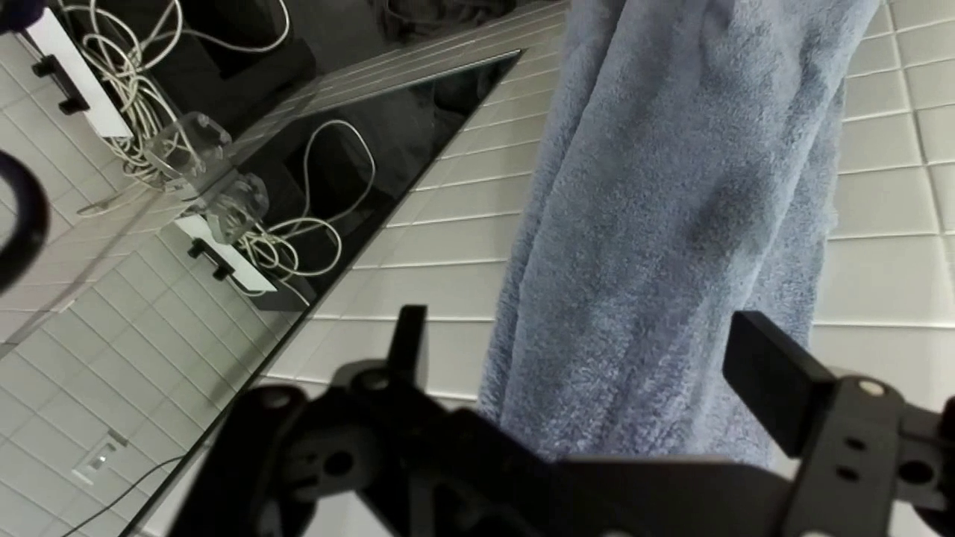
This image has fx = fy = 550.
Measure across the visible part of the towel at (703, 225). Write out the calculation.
Real size: about 15.2 cm
Edges: (532, 190), (825, 251)
Size in pixels = sqrt((825 - 532)^2 + (251 - 190)^2) = 299 px
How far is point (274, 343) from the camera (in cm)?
184.2
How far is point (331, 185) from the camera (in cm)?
177.4
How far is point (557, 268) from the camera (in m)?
0.250
